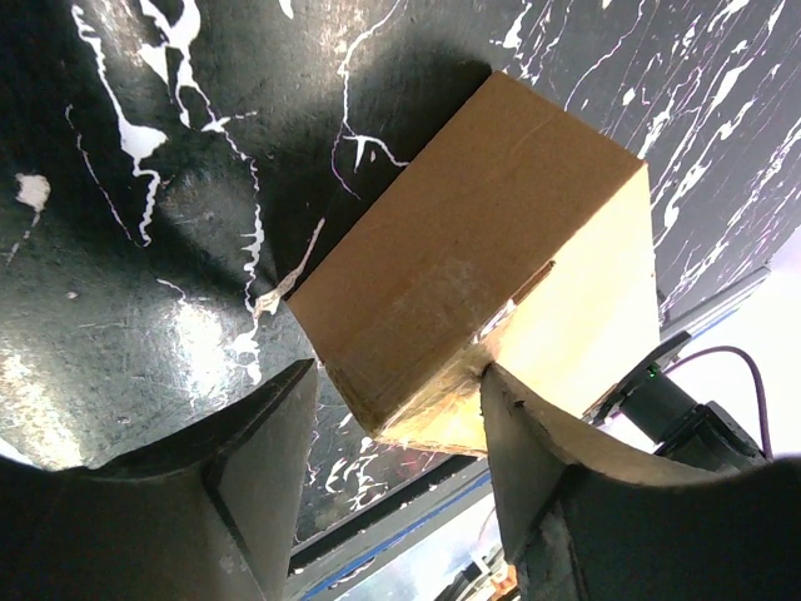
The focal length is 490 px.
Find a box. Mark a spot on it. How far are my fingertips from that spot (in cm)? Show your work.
Where the fingertips would meet: at (396, 368), depth ≈ 14.9 cm
Box: at (505, 251), depth ≈ 11.7 cm
Ahead = object depth - fingertip depth = 11.7 - 14.9 = -3.2 cm
Right of the fingertips ≈ 2.7 cm
Down from the fingertips ≈ -3.2 cm
Total distance = √(ahead² + right² + down²) = √((-3.2)² + 2.7² + (-3.2)²) = 5.3 cm
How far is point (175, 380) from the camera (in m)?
0.142
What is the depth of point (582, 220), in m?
0.111
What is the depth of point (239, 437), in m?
0.085
